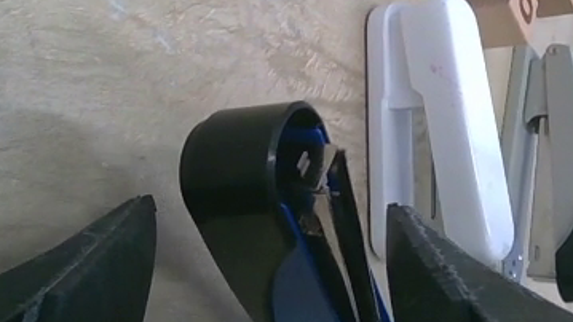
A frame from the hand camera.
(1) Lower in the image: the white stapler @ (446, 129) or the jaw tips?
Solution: The jaw tips are lower in the image.
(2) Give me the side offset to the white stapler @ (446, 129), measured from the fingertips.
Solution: About 61 millimeters right.
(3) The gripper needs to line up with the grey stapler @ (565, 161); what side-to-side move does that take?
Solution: About 152 millimeters right, I think.
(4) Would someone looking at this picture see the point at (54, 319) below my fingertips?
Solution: Yes.
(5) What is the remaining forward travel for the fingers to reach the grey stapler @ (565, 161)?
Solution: 126 millimeters ahead.
